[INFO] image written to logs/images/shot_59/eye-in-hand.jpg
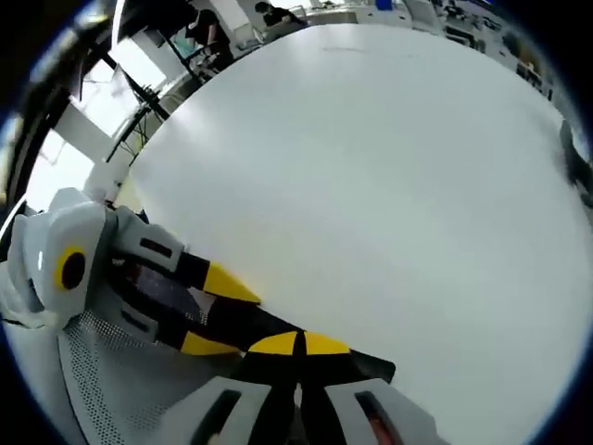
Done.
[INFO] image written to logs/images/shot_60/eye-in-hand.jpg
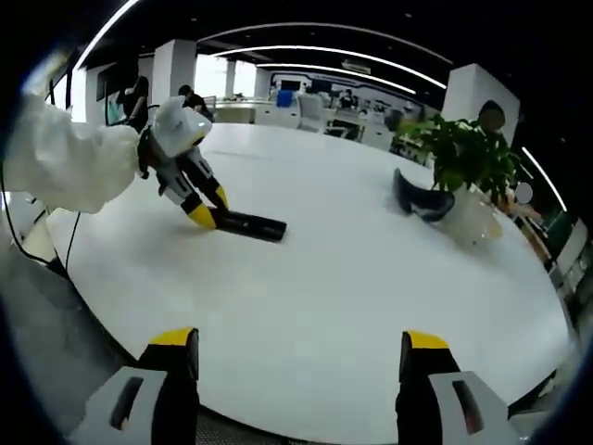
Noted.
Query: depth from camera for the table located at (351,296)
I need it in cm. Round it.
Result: The camera is 23 centimetres from the table located at (351,296).
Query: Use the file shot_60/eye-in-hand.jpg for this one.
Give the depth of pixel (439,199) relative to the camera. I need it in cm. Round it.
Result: The camera is 38 centimetres from pixel (439,199).
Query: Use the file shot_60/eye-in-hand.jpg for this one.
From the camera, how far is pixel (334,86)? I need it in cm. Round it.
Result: 413 centimetres, roughly.
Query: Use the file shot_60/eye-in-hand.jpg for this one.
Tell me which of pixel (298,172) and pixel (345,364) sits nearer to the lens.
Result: Pixel (345,364) is nearer.
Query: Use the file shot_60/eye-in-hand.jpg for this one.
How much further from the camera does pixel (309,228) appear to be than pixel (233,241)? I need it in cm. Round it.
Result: Approximately 5 centimetres.
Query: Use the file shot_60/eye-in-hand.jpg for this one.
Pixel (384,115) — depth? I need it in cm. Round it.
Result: Looks like 249 centimetres.
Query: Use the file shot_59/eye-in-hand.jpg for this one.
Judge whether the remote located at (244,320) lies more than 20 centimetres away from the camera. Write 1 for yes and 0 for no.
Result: 0
